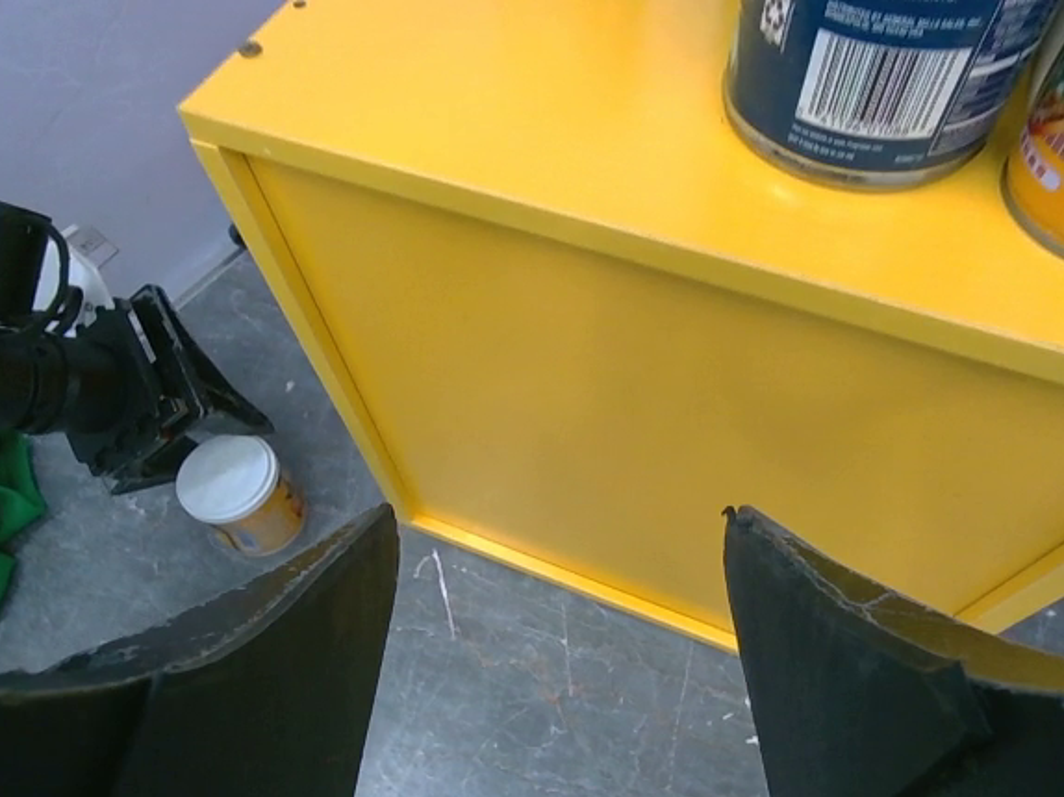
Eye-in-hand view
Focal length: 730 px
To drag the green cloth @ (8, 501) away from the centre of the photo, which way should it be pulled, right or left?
left
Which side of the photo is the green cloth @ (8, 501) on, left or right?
left
